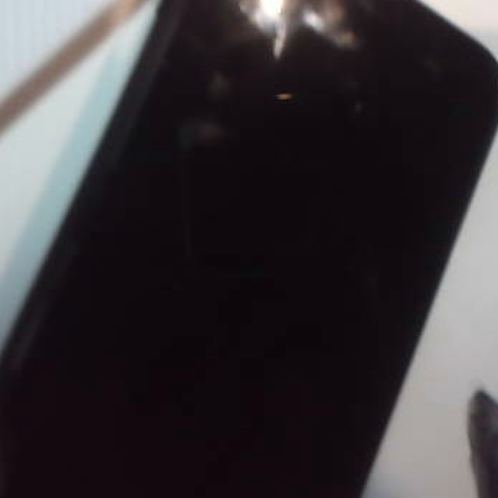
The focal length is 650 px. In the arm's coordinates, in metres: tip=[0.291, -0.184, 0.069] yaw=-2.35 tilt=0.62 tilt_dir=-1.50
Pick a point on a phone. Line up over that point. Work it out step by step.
Phone: pixel (259, 251)
Going straight down, the gripper lands at: (176, 354)
Gap right in the image ~ 0.016 m
Gap up in the image ~ 0.019 m
Image right, in the arm's axes = (cos(yaw), sin(yaw)) = (cos(-2.35), sin(-2.35)) = (-0.703, -0.711)
Image up, in the arm's axes = (-sin(yaw), cos(yaw)) = (0.711, -0.703)
Move = gap right * image right + gap up * image up = 0.016 * (-0.703, -0.711) + 0.019 * (0.711, -0.703) = (0.002, -0.025) m
Goal = tip + move = (0.291, -0.184) + (0.002, -0.025) = (0.293, -0.209) m
Distance to move = sqrt(0.002**2 + (-0.025)**2) = 0.025 m
Lined up to begin with (within 0.02 m)? 0.025 >= 0.02, so no
